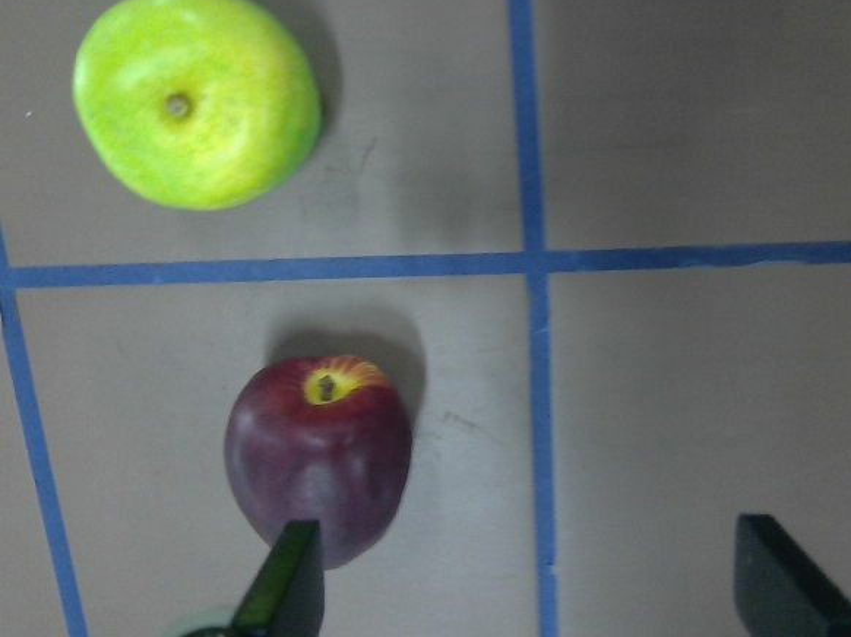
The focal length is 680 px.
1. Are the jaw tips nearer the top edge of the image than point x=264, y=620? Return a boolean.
true
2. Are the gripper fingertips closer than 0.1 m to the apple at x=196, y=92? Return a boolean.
false
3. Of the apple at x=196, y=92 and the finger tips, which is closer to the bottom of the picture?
the finger tips
